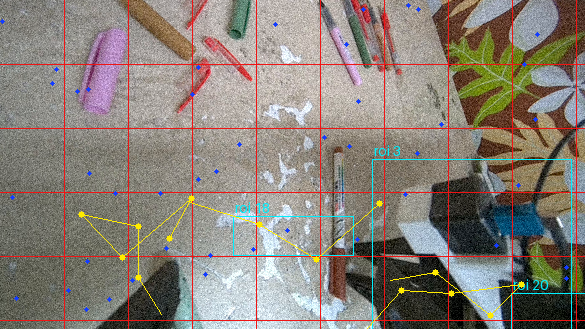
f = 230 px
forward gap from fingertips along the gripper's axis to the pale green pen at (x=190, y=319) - 19 mm
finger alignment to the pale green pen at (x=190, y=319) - Left: 53 mm / down: 64 mm
